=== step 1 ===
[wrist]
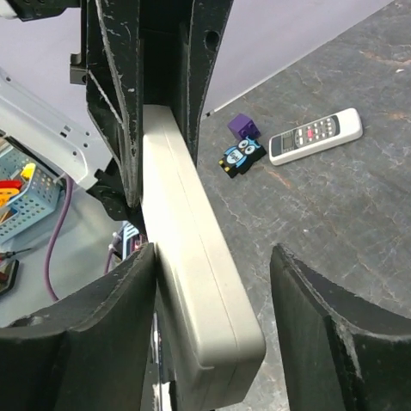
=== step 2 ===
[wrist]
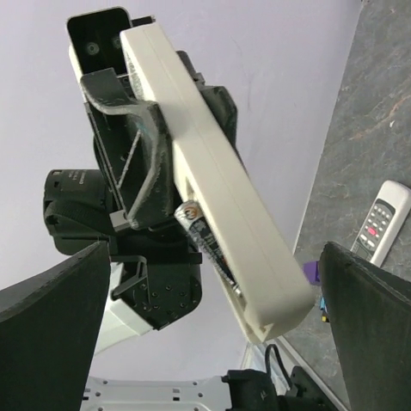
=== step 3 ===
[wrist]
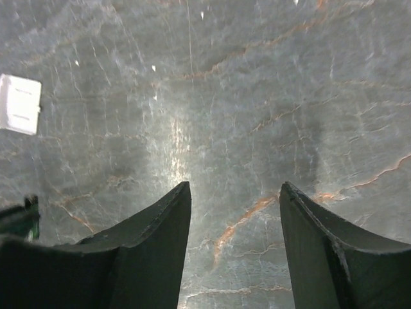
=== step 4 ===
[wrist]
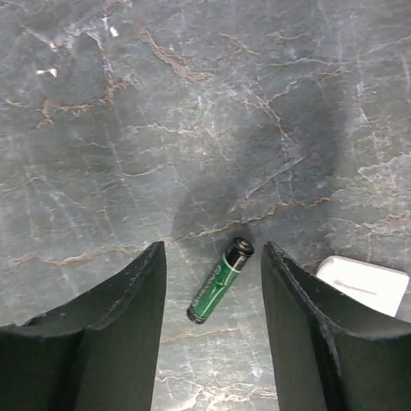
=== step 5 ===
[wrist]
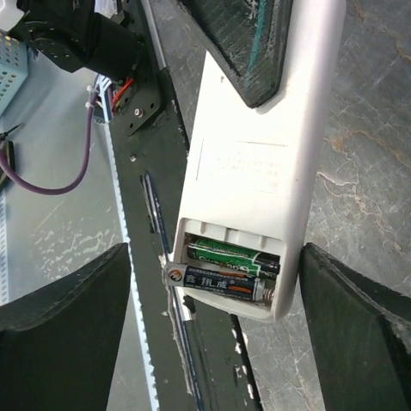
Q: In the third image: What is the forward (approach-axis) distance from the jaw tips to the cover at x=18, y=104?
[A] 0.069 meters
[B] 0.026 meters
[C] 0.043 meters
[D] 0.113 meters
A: [D] 0.113 meters
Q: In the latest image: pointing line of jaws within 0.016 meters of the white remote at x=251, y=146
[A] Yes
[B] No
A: [B] No
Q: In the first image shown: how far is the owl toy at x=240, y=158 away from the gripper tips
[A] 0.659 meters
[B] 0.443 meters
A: [B] 0.443 meters
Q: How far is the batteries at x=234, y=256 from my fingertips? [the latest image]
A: 0.009 meters
